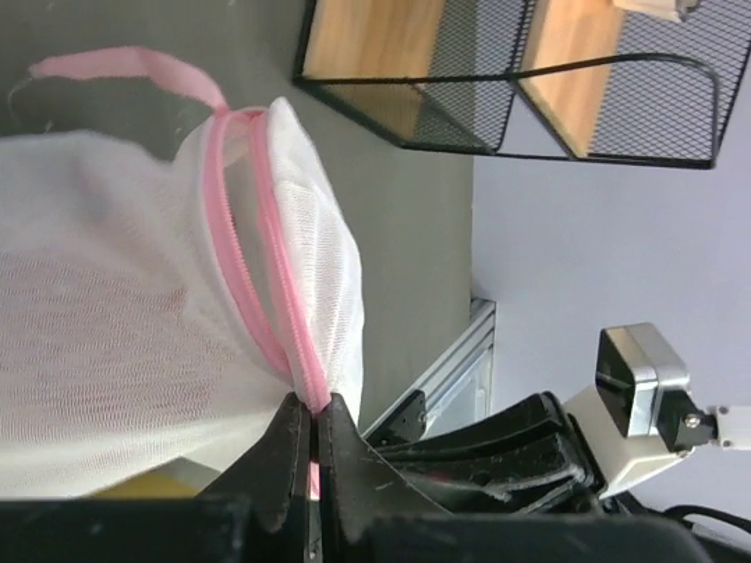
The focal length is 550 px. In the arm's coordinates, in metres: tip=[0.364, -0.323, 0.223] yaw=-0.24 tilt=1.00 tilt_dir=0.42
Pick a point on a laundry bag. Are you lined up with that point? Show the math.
Laundry bag: pixel (96, 312)
Going straight down, the gripper lands at: (5, 292)
Gap right in the picture ≈ -0.019 m, after correcting for the viewing angle (in raw pixels, the point is right of the landing spot)
Gap up in the picture ≈ 0.017 m, after correcting for the viewing angle (in raw pixels, the point is below the landing spot)
Picture right, in the arm's axes = (cos(yaw), sin(yaw)) = (cos(-0.24), sin(-0.24)) = (0.971, -0.238)
Picture up, in the arm's axes = (-sin(yaw), cos(yaw)) = (0.238, 0.971)
Move = gap right × picture right + gap up × picture up = -0.019 × (0.971, -0.238) + 0.017 × (0.238, 0.971) = (-0.014, 0.021) m
New position = tip + move = (0.364, -0.323) + (-0.014, 0.021) = (0.350, -0.302) m
Distance to move = √((-0.014)² + 0.021²) = 0.025 m
Lined up (within 0.02 m)? 0.025 ≥ 0.02, so no
